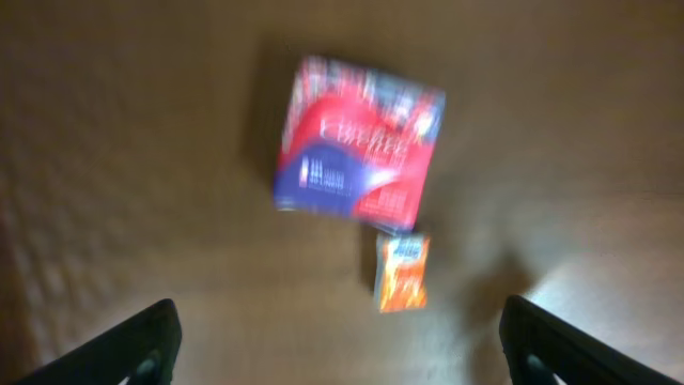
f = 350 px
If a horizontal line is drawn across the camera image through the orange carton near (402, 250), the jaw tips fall below it.
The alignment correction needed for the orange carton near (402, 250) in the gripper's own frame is 6 cm right and 13 cm down.
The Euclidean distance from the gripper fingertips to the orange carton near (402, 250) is 25 cm.
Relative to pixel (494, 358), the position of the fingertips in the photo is higher.
